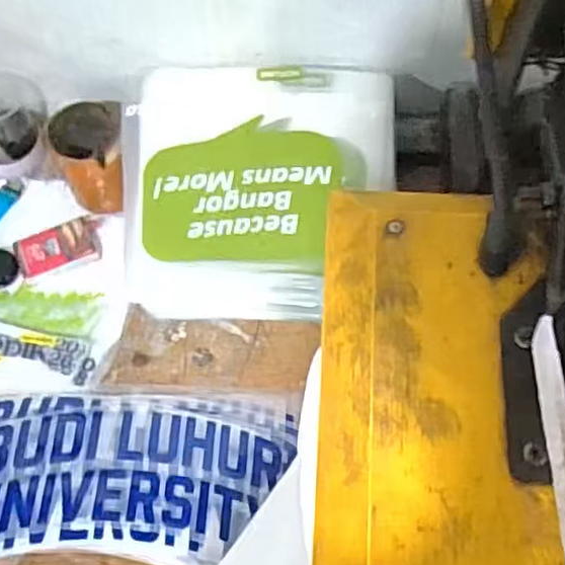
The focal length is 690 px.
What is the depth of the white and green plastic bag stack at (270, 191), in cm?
74.8
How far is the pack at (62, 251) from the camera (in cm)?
77.9
